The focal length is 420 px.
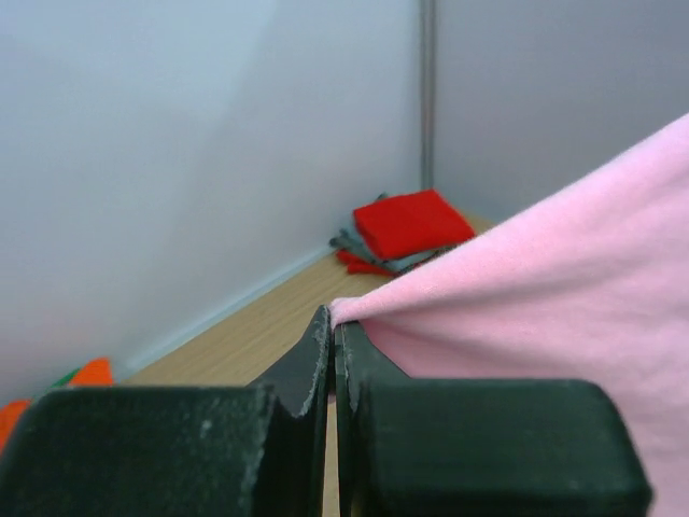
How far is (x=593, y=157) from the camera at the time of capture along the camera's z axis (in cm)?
85.7

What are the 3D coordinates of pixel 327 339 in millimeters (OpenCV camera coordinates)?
(-5, 20, 108)

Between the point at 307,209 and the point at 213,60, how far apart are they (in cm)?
38.7

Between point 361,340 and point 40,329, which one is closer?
point 361,340

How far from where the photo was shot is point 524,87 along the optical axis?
898mm

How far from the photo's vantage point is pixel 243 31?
73.3 cm

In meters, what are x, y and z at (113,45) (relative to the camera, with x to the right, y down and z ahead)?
(-0.342, -0.317, 0.615)

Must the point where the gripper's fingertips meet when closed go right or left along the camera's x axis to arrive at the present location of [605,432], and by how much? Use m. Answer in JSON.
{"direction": "right", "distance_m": 0.023}

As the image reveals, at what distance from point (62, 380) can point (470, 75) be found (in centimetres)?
106.2

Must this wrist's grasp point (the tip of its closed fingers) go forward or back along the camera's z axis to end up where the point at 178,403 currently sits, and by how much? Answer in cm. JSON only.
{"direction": "back", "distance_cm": 11.7}

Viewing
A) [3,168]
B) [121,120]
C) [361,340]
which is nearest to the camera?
[361,340]

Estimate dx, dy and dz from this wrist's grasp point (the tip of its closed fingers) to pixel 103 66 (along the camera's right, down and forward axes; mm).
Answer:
(-355, -306, 469)

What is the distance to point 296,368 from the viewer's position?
88 millimetres

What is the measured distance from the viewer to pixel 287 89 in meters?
0.842

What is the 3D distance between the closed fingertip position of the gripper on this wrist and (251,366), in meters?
0.705

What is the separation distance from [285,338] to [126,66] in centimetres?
54.4

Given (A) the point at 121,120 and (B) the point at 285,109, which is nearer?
(A) the point at 121,120

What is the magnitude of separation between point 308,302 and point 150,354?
1.129 feet

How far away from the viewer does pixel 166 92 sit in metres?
0.694

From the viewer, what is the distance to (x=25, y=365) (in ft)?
2.383

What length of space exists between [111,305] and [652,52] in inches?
41.22

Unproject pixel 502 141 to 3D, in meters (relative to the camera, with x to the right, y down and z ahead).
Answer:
(0.374, -0.284, 1.004)

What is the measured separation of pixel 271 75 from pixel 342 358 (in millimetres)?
815

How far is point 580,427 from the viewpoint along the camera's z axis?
0.032 metres

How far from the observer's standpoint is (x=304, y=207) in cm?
99.9

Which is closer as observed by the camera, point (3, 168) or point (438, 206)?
point (3, 168)

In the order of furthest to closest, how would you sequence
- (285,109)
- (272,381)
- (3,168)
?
(285,109) → (3,168) → (272,381)
